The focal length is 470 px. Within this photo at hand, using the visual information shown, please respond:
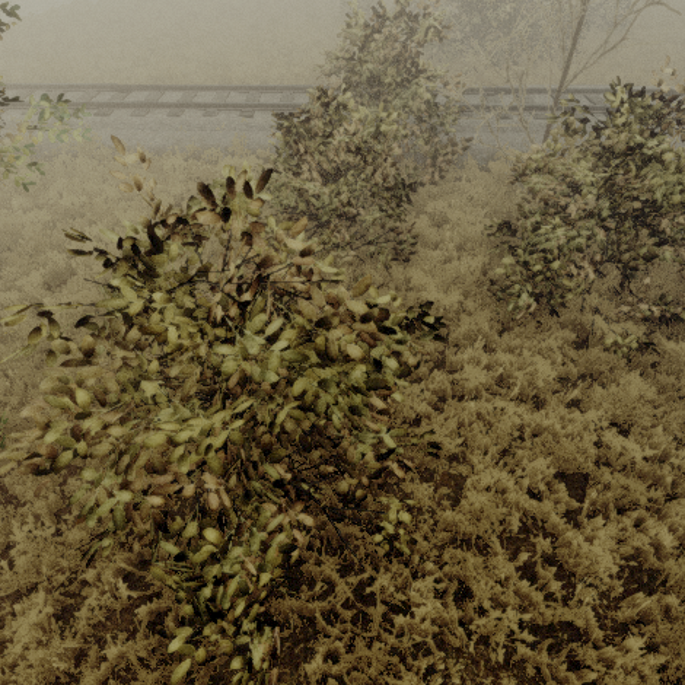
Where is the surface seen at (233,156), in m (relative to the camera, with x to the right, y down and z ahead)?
(-2.77, -4.74, 11.95)

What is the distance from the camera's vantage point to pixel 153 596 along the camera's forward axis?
491 cm

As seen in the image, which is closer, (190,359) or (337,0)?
(190,359)

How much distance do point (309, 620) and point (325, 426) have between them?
2.04 m

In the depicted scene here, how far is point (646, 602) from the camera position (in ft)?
14.7

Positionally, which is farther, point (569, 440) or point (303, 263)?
point (569, 440)

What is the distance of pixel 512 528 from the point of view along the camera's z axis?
5263 millimetres

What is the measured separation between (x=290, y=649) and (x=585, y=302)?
641 centimetres

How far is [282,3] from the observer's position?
84.0 ft

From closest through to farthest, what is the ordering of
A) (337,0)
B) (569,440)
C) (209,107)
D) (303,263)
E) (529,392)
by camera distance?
1. (303,263)
2. (569,440)
3. (529,392)
4. (209,107)
5. (337,0)

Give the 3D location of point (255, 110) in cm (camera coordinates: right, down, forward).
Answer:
(-243, -652, 1315)

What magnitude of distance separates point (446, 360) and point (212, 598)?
4.79 meters

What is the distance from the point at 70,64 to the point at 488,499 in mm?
19816

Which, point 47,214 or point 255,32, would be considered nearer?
point 47,214

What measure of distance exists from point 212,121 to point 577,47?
1505 cm

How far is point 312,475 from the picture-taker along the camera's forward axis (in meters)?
5.34

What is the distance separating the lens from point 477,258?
27.2ft

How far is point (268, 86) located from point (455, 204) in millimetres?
7725

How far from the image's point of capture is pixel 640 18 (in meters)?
23.4

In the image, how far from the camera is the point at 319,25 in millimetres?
21935

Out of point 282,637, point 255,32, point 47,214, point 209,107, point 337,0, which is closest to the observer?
point 282,637

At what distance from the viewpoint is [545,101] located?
13963 millimetres

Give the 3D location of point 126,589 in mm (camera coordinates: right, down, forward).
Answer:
(-2216, 2533, 4775)
